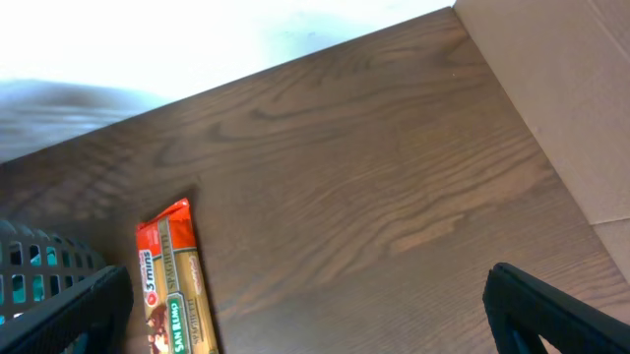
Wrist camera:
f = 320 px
Depth estimate for pixel (408,16), please.
=> 542mm
What's the range from the camera to pixel (158,300)?
=> 94mm
is pixel (522,144) closer than 210mm to the camera
Answer yes or no.
=> no
Seen from the camera, which is farther off, pixel (241,132) or pixel (567,36)?
=> pixel (241,132)
